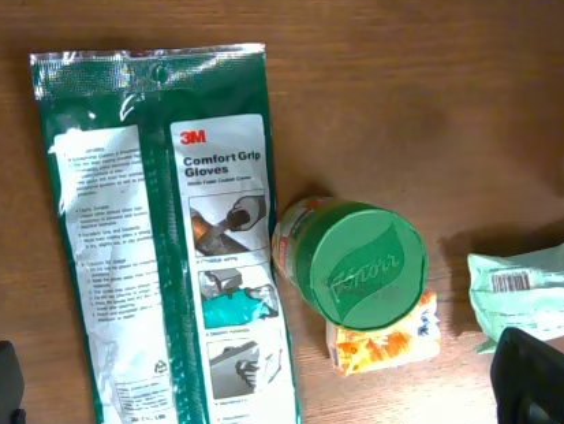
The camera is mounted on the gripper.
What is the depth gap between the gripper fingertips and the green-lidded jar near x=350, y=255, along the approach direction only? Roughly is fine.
Close to 12 cm.
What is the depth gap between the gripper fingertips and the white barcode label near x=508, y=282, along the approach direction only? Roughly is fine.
Close to 18 cm.
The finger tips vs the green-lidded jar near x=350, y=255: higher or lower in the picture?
In the picture, the finger tips appear lower than the green-lidded jar near x=350, y=255.
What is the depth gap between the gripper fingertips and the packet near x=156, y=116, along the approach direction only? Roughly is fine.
Close to 20 cm.
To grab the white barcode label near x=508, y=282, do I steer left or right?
Right, that's it.
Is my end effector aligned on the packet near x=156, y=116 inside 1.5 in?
No
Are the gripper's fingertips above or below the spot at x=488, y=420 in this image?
The gripper's fingertips appear above the spot at x=488, y=420 in the image.
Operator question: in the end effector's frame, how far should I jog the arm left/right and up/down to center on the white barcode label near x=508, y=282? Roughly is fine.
You'd move 18 cm to the right and 11 cm down.
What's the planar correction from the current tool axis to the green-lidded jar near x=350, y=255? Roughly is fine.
The sideways and vertical offset from the gripper's axis to the green-lidded jar near x=350, y=255 is 5 cm to the right and 5 cm down.
